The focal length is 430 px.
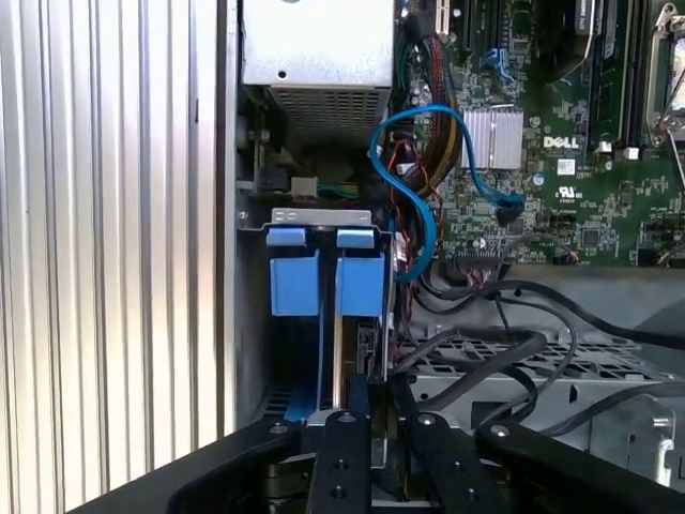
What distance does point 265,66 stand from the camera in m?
0.173

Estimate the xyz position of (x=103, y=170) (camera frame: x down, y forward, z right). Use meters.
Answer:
(-0.074, 0.339, -0.192)

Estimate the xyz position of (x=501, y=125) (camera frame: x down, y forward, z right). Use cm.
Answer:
(-10.1, 31.1, 11.8)

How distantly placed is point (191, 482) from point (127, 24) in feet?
1.198

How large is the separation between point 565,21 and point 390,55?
15.3 cm

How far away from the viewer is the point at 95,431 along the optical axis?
35.2cm

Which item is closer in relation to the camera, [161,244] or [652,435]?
[652,435]

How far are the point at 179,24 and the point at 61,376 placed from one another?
303 millimetres

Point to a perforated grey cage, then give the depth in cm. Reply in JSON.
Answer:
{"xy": [608, 362], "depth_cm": 28.2}

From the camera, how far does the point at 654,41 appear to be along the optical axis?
309 mm

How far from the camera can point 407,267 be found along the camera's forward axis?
261 millimetres

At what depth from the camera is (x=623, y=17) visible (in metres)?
0.292

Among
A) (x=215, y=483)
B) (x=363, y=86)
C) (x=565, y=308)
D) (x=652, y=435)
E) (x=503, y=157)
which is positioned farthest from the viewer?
(x=565, y=308)

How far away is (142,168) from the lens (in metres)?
0.340

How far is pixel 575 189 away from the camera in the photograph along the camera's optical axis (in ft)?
1.051

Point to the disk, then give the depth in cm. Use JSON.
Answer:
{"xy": [363, 287], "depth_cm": 18.9}

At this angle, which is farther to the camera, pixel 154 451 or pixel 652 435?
pixel 154 451

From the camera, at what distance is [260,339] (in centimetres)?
25.1

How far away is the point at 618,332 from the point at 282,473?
0.962ft
